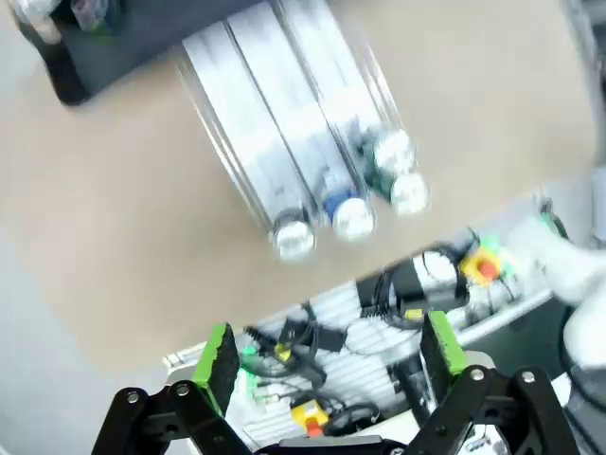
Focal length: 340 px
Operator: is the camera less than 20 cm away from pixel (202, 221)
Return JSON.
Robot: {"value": false}
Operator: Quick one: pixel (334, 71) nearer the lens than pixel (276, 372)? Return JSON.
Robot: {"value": true}
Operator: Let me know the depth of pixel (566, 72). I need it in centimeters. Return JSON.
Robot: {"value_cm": 47.0}
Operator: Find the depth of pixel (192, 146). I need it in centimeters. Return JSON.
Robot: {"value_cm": 48.1}
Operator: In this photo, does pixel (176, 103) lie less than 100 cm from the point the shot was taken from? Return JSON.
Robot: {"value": true}
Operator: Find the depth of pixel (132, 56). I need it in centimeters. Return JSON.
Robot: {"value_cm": 42.1}
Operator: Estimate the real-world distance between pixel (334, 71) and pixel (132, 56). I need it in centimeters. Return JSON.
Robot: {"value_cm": 30.3}
